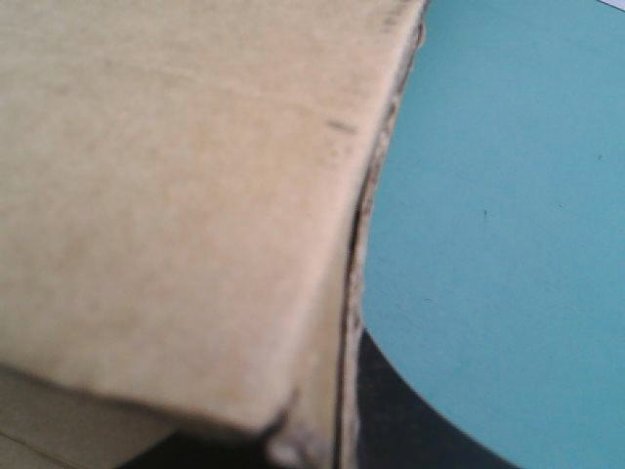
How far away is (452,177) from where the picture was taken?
0.30m

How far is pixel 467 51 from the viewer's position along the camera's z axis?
345 millimetres

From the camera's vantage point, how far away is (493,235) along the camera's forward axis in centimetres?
28.4

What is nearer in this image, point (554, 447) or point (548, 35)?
point (554, 447)

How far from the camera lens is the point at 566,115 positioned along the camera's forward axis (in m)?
0.32

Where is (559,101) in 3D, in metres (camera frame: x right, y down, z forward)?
(0.167, -0.075, 0.329)

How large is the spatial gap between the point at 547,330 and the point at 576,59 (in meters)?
0.20

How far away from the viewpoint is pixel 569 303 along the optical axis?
26.8 cm

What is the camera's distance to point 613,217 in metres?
0.29

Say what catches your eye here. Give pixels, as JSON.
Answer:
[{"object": "board", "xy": [177, 195]}]

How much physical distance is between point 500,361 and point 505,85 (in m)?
0.19

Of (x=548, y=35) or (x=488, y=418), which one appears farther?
(x=548, y=35)

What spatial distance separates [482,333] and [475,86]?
0.17 meters

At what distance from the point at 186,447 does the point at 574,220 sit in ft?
0.94

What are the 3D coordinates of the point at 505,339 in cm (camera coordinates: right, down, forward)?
(10.3, 6.8, 25.8)

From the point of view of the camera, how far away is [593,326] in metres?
0.26

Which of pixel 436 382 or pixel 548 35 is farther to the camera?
pixel 548 35

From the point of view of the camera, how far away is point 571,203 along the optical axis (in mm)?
296
